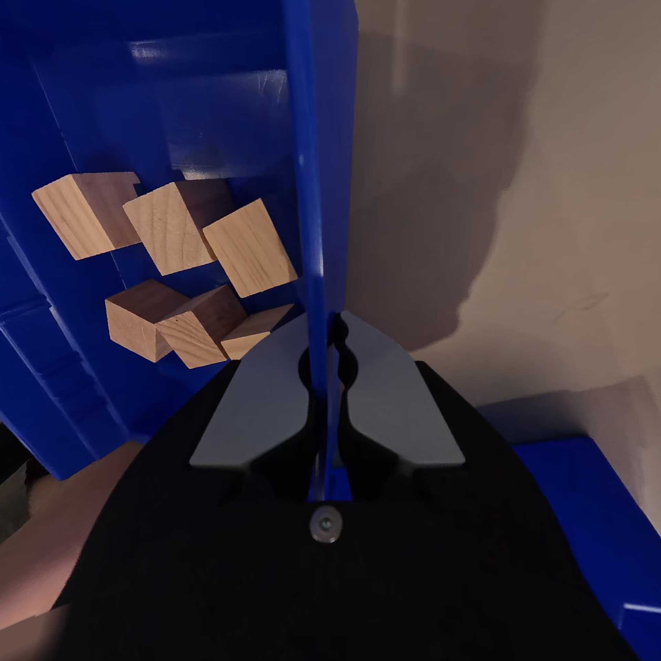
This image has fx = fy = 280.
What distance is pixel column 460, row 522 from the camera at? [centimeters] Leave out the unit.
5.0
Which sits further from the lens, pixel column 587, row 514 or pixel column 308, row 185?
pixel column 587, row 514
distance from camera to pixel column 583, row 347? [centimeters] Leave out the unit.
15.7
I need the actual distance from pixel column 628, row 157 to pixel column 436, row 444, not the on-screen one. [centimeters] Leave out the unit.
14.5
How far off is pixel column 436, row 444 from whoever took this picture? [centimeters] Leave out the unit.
6.8
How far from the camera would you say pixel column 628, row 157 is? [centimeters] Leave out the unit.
11.4
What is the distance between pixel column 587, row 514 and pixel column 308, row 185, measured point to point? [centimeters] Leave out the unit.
21.2
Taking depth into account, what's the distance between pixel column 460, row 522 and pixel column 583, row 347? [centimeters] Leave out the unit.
16.3
